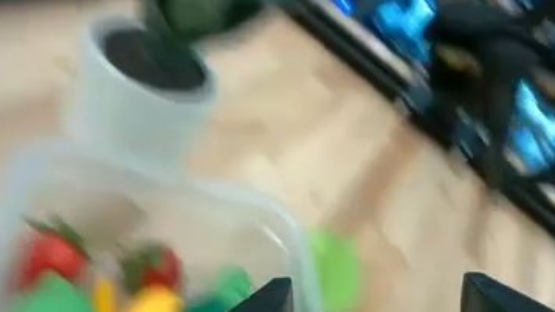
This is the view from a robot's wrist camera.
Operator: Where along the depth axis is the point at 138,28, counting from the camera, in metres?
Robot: 0.371 m
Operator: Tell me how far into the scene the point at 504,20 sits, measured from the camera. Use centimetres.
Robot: 26.2 cm
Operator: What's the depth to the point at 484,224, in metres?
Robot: 0.619 m
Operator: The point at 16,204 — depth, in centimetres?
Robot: 24.8 cm
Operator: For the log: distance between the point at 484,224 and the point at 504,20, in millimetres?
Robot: 418 mm
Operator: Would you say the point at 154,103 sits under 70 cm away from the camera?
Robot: yes
